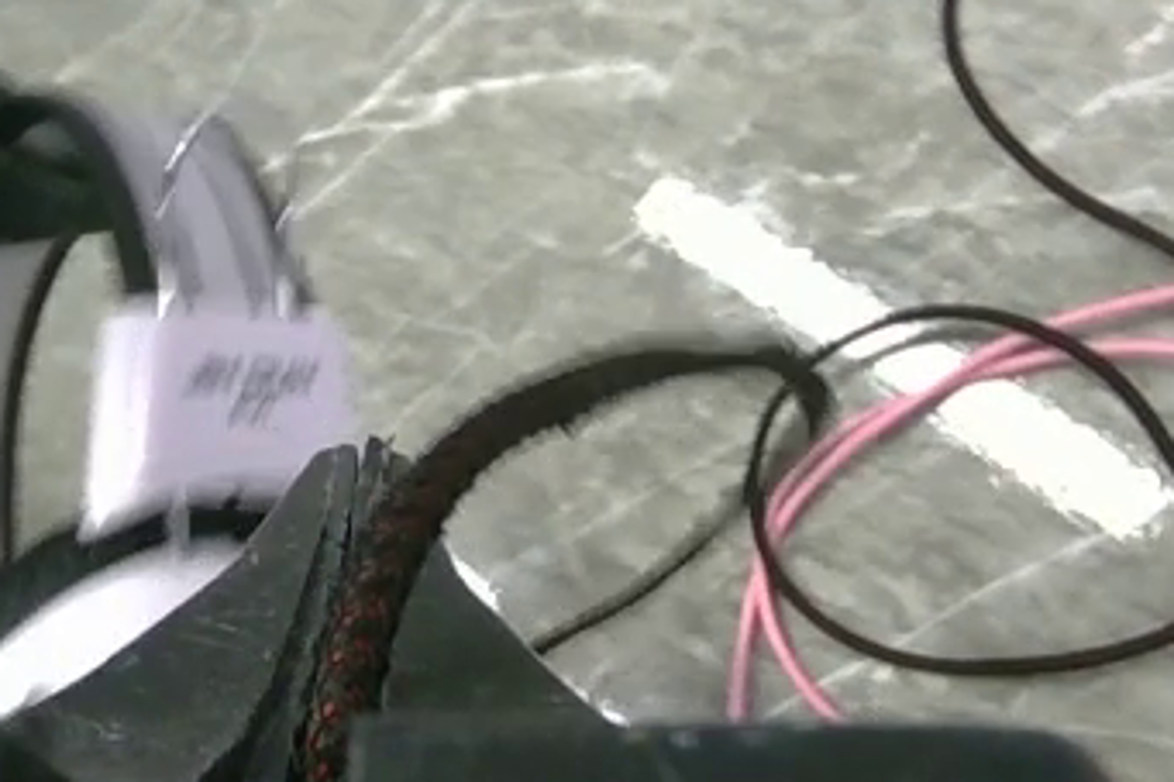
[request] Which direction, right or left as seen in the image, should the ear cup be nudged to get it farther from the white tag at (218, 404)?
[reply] Left.
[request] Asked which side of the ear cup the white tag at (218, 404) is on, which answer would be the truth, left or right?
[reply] Right.
